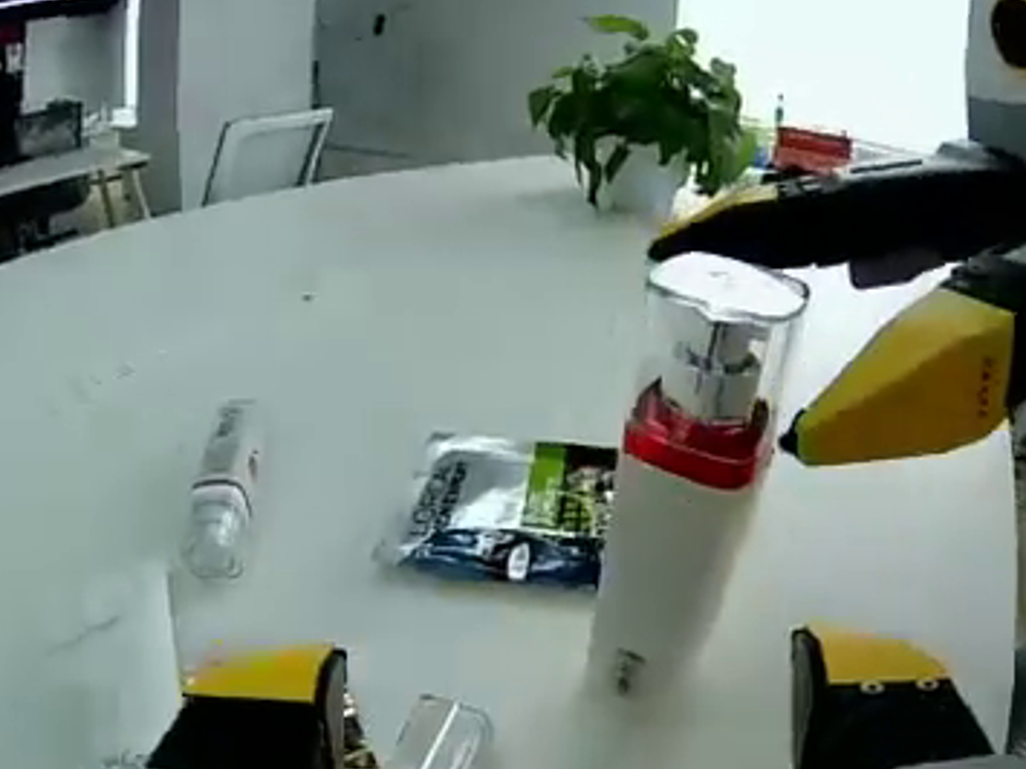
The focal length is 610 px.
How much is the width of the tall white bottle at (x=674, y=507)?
3.9 centimeters
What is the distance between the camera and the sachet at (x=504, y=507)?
30.5 centimeters
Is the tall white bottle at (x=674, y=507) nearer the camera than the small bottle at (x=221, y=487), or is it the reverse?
the tall white bottle
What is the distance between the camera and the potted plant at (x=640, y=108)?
88.0 centimeters
